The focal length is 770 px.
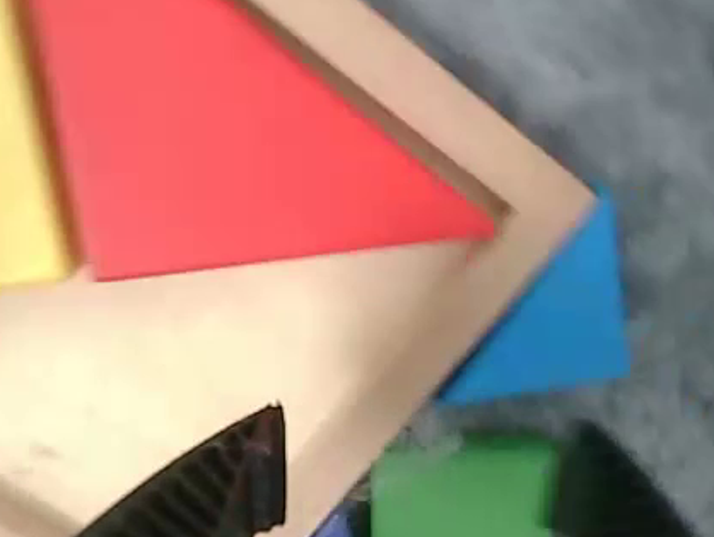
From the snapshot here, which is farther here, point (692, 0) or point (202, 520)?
point (692, 0)

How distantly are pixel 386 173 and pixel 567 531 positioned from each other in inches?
2.36

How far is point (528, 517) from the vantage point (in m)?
0.148

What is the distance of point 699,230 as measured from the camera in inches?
5.41

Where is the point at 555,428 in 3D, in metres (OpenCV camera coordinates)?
(0.038, 0.030, 0.149)

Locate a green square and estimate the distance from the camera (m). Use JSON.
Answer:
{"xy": [458, 524], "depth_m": 0.148}

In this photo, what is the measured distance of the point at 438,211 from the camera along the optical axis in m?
0.128

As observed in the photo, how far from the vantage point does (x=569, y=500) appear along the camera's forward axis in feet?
0.334

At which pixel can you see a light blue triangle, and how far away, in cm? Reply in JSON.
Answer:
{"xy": [552, 318], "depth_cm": 13.4}

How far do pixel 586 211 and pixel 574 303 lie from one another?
0.016 m

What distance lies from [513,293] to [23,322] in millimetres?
87

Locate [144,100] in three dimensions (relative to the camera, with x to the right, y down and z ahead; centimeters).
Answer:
(-3.4, -2.7, 12.2)

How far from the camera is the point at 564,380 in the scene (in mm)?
138

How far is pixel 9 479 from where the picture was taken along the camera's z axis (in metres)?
0.147

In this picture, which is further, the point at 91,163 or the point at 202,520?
the point at 91,163

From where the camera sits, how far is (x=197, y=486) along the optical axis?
0.344ft

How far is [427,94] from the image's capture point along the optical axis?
123mm
